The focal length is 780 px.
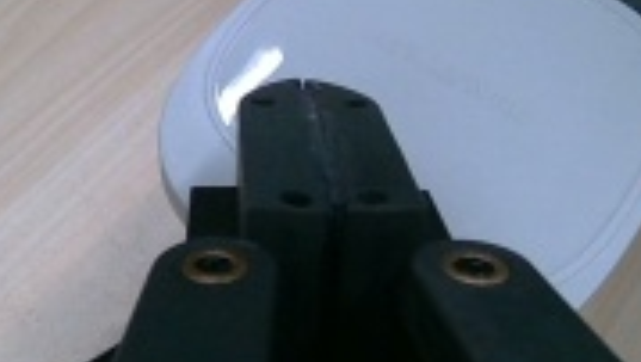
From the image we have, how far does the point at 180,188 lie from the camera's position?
11.0cm

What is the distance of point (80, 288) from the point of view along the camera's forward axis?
0.226m

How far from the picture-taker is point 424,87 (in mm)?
120

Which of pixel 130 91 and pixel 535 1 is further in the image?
pixel 130 91

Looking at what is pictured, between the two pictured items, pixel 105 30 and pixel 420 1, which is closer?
pixel 420 1

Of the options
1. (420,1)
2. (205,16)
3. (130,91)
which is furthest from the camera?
(205,16)

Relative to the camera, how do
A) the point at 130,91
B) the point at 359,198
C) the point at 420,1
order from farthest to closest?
the point at 130,91
the point at 420,1
the point at 359,198

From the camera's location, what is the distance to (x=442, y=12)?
13.1 cm

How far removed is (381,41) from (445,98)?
16 millimetres

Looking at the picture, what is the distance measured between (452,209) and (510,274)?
2.9 cm

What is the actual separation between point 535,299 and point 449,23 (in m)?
0.068

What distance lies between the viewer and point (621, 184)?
108mm

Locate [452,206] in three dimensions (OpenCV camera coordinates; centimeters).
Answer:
(1.7, 0.3, 10.5)

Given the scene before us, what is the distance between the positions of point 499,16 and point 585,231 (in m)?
0.043

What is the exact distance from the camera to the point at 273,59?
12.1 cm

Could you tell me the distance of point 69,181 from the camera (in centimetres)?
24.6

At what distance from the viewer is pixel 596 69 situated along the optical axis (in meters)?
0.123

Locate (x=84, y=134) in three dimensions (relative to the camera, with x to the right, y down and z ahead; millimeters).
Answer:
(-80, -16, 256)

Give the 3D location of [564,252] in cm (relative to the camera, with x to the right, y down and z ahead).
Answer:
(3.1, 0.9, 10.3)

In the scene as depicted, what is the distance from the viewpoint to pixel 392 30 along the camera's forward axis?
12.8cm

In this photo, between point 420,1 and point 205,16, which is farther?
point 205,16

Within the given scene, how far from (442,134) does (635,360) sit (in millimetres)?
157
